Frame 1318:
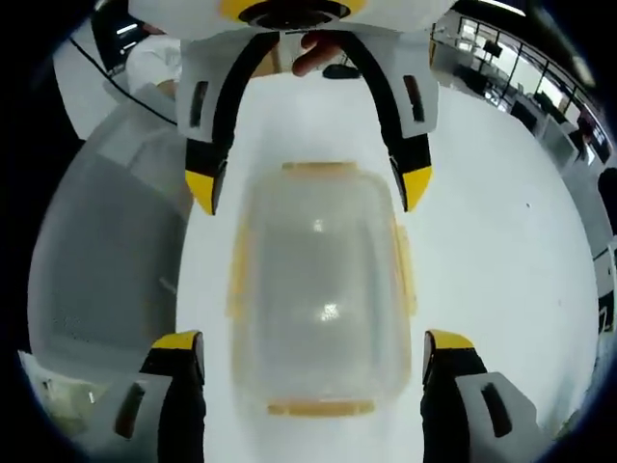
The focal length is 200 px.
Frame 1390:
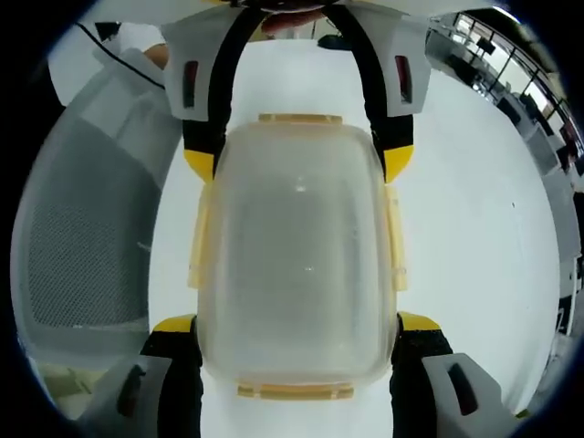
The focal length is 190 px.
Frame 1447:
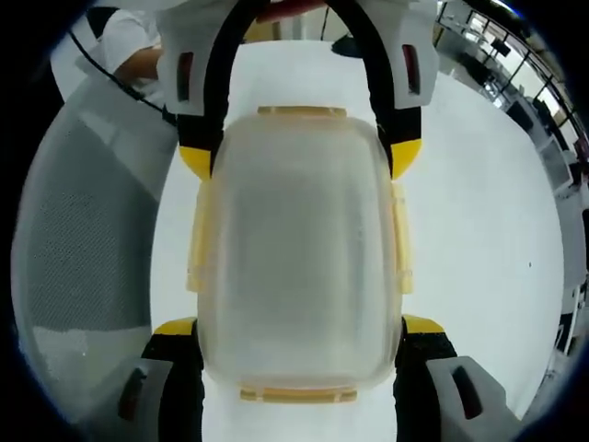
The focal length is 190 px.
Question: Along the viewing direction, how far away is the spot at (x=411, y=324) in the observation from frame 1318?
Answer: 0.173m

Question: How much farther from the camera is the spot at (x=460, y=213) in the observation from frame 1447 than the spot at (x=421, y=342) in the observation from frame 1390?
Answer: 0.114m

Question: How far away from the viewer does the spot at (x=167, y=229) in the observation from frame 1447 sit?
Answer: 0.170m

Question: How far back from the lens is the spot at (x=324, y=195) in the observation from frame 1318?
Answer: 0.239m

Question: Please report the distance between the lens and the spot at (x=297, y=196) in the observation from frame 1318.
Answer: 0.240m

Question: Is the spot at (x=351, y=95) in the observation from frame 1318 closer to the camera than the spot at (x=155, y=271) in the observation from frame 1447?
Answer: no

